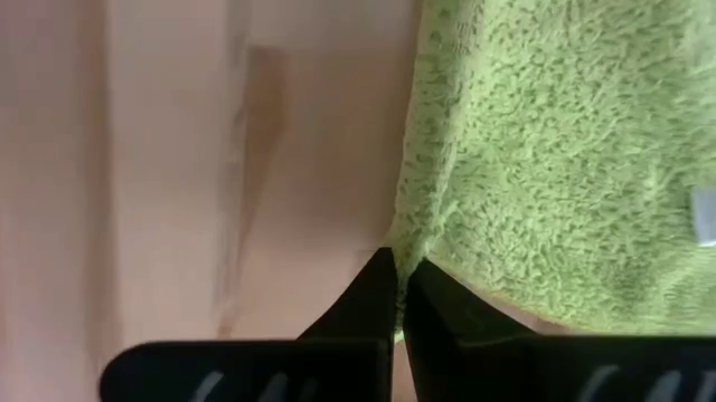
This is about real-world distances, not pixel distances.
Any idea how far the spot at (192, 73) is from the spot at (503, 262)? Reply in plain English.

From the spot at (192, 73) to the spot at (503, 262) it is 11.8 cm.

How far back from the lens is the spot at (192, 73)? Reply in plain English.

The spot at (192, 73) sits 11.3 cm from the camera.

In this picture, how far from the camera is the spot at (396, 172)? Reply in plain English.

Looking through the camera, the spot at (396, 172) is about 12.3 cm away.

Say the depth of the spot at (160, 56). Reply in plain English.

From the viewpoint of this photo, the spot at (160, 56) is 11.2 cm away.

